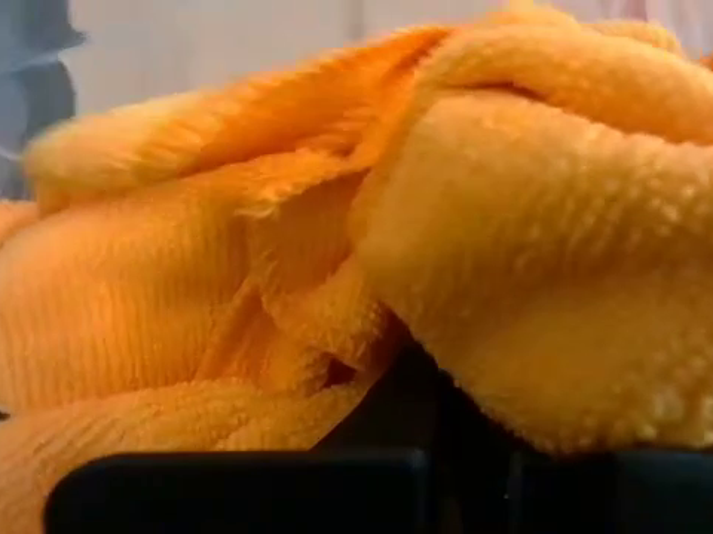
How far does the camera sit from the surface at (233, 131), in millimeters?
106mm

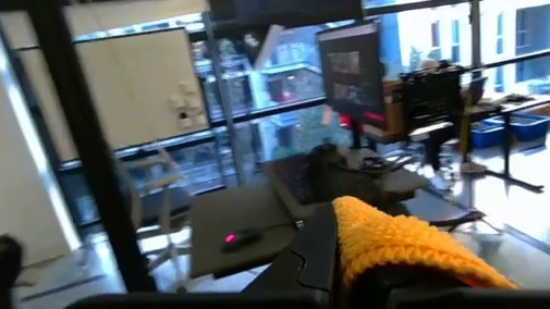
How far does the camera sit from the surface at (224, 4), in millimeters?
3249mm

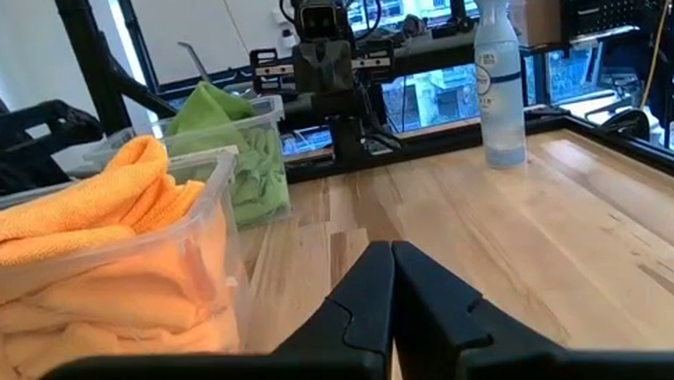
How far does the camera sit from the surface at (475, 170), in millimeters?
663mm

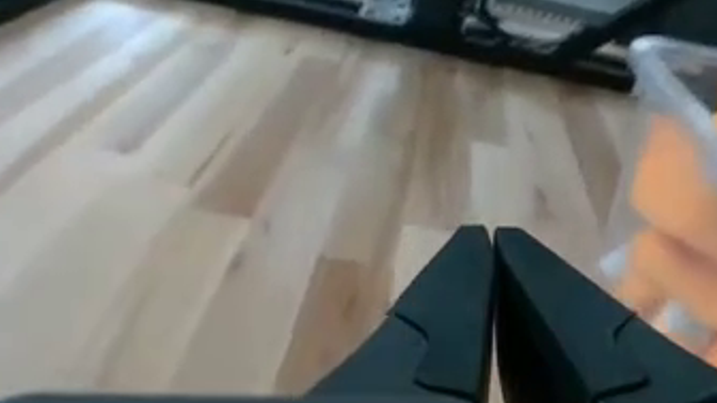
How far does the camera sit from the surface at (146, 271), in millimeters?
368mm

